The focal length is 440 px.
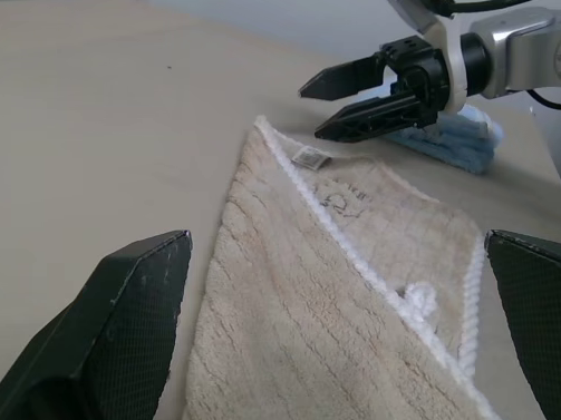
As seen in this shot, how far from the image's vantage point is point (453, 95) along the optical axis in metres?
0.341

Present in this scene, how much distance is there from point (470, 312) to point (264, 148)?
7.89 inches

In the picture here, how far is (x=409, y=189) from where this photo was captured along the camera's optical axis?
346 millimetres

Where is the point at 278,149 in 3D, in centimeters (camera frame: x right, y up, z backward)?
(-0.2, 4.8, -35.7)

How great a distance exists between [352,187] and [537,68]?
0.171m

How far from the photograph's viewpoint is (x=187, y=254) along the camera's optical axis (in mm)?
103

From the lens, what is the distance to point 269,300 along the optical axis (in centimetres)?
21.4

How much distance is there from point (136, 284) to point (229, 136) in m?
0.308

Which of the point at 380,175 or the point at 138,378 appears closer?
the point at 138,378

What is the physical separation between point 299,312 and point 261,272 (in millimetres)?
32

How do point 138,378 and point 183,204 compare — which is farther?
point 183,204

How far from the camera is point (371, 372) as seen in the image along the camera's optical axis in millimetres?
185

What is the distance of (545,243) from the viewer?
83 millimetres

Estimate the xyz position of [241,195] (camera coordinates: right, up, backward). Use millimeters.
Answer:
(-26, 9, -292)

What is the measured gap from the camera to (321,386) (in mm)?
176

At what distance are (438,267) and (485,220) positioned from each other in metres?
0.094

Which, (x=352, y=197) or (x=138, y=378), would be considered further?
(x=352, y=197)

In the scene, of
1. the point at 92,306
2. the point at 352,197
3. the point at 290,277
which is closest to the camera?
the point at 92,306

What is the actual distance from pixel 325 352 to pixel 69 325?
14.4 cm

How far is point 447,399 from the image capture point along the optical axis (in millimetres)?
178

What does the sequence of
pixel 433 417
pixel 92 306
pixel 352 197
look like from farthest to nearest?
pixel 352 197, pixel 433 417, pixel 92 306

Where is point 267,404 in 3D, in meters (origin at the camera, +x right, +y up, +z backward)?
(-0.005, -0.073, -0.164)

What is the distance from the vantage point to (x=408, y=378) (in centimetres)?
18.5
